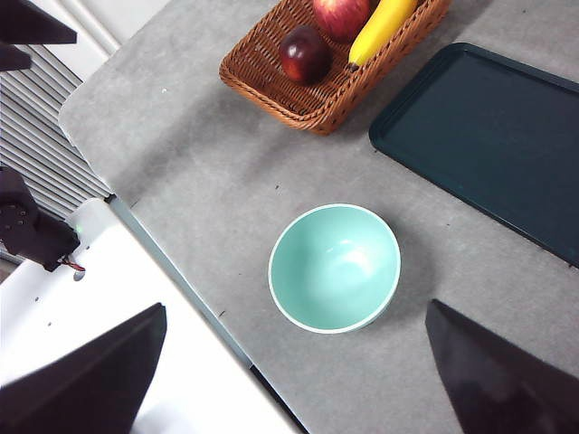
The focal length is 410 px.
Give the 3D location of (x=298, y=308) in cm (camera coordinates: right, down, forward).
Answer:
(0.1, 8.4, 36.7)

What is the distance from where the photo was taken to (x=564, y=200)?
0.361 meters

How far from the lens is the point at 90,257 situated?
53.9cm

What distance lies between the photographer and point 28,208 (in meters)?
0.485

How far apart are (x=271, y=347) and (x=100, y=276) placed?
0.257 metres

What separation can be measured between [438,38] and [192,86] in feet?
1.174

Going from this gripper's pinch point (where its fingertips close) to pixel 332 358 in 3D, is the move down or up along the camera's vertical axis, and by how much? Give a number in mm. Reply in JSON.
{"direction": "down", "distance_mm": 102}

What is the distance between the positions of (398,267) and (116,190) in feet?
1.418

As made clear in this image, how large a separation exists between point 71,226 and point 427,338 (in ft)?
1.620

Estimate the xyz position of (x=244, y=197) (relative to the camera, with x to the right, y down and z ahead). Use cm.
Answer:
(-6.4, -2.2, 49.7)

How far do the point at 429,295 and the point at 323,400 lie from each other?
0.438ft

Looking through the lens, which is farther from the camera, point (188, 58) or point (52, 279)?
point (188, 58)

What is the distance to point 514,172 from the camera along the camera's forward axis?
38.9cm

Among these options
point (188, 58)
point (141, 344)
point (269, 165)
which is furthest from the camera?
point (188, 58)

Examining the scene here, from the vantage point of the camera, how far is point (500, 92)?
432mm

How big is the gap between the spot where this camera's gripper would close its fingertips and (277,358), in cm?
29.3

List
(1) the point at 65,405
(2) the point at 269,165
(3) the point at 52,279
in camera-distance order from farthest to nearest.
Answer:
(3) the point at 52,279
(2) the point at 269,165
(1) the point at 65,405

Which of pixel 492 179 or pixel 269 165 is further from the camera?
pixel 269 165

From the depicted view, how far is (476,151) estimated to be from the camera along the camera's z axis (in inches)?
16.24

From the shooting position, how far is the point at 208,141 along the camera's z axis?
563mm

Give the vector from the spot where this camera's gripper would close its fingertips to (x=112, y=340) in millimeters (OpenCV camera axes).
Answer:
(-44, 0, -27)

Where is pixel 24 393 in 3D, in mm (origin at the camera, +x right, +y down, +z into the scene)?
(-50, 33, 75)

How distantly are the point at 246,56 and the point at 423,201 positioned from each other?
30.3 centimetres

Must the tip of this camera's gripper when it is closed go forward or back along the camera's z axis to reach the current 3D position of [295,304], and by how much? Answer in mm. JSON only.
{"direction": "forward", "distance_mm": 247}

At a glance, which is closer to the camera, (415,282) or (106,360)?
(106,360)

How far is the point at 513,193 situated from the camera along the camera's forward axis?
0.380 meters

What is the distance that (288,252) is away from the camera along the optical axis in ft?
1.271
